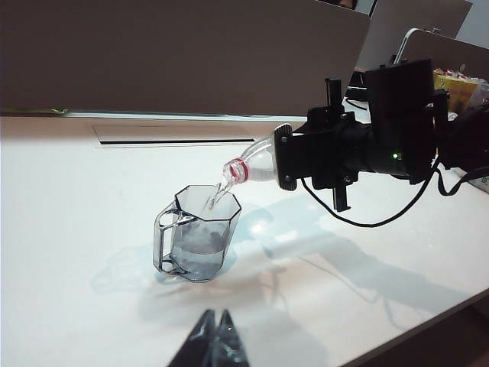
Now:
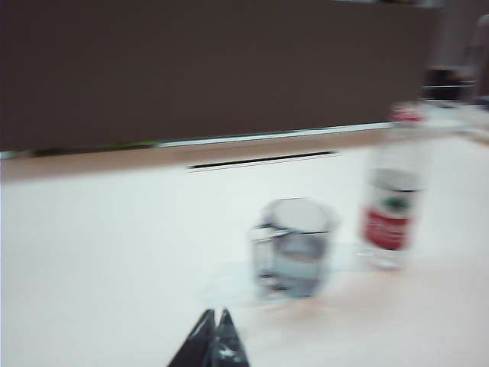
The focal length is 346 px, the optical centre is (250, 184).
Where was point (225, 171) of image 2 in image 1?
[138, 150]
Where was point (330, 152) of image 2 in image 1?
[246, 140]
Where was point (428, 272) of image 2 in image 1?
[316, 259]
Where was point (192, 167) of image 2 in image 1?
[102, 142]
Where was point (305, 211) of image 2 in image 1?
[210, 199]
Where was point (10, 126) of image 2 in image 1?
out of view
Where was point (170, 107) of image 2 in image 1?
[80, 75]
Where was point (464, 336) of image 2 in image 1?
[337, 316]
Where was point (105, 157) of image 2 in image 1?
out of view
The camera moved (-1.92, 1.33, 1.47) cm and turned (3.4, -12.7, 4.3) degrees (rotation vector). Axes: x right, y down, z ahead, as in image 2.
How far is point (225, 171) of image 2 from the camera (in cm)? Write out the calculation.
In image 1: (138, 150)
Lens distortion: small
Corrected for the turn = (138, 150) rotated by (-3.4, 12.7, -4.3) degrees = (217, 177)
Parallax in x = 217 - 225 = -8 px, too small to triangulate
Depth ~ 76.0 cm
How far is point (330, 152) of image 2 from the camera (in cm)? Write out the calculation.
In image 1: (246, 140)
Lens distortion: small
Corrected for the turn = (246, 140) rotated by (-3.4, 12.7, -4.3) degrees = (321, 158)
Parallax in x = 321 - 330 = -9 px, too small to triangulate
Depth ~ 89.4 cm
